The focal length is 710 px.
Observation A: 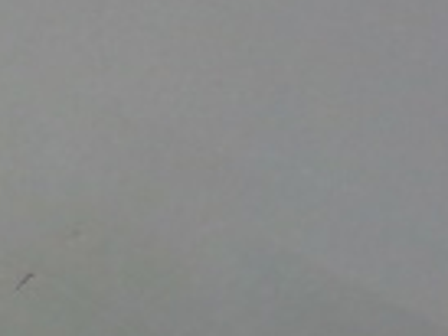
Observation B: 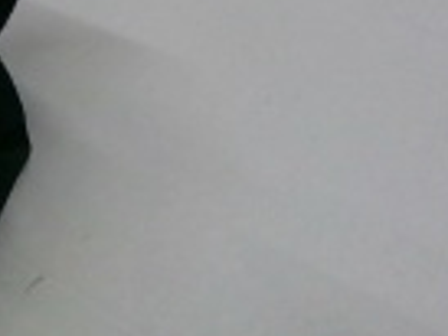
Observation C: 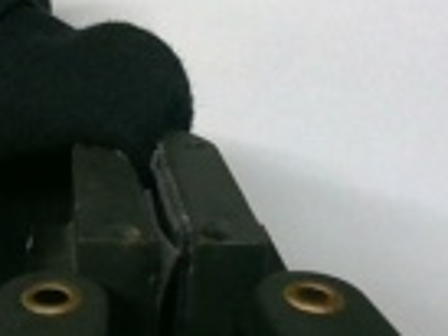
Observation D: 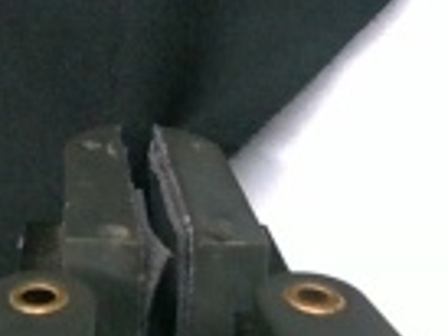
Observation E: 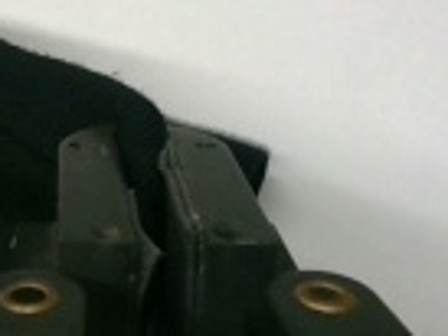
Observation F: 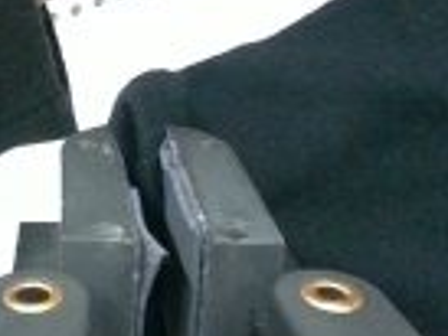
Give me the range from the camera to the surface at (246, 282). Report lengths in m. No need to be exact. 0.08
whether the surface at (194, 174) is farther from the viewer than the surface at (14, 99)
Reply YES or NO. NO.
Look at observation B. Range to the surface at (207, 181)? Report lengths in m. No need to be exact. 0.21
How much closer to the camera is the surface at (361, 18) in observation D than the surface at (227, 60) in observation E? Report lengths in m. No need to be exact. 0.08
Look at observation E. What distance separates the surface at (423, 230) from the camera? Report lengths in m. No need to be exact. 0.21
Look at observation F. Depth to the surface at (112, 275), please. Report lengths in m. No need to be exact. 0.08
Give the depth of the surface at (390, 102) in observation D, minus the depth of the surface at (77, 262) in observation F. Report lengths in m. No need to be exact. 0.08
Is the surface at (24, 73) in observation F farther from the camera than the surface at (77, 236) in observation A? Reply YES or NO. NO.
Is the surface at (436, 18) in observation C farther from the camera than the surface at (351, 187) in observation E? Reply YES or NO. YES.
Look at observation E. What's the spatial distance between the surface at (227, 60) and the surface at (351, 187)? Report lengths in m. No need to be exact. 0.06
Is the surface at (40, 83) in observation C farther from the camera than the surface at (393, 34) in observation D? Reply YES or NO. NO.
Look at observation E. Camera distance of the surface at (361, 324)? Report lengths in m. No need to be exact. 0.07
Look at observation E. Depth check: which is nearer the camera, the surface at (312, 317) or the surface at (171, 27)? surface at (312, 317)
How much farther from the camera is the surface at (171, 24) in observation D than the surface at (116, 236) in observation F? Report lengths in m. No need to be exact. 0.07
